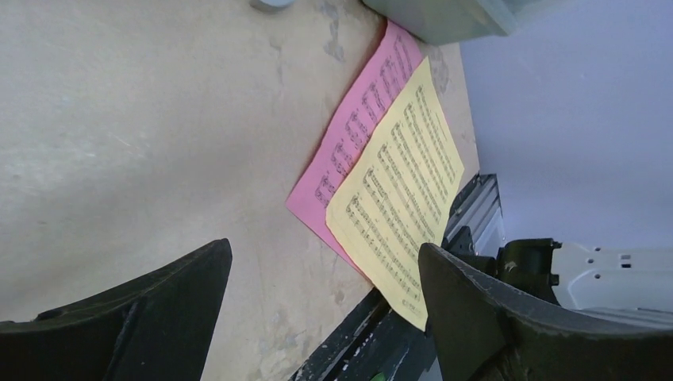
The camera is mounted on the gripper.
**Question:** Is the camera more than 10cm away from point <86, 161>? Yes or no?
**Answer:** Yes

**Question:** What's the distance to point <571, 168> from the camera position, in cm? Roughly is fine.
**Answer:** 61cm

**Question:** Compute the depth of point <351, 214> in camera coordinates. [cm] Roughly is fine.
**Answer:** 34cm

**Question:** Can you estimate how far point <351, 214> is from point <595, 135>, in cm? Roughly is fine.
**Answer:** 49cm

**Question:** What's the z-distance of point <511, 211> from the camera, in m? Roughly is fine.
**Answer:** 0.71m

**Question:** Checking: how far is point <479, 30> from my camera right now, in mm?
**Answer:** 421mm

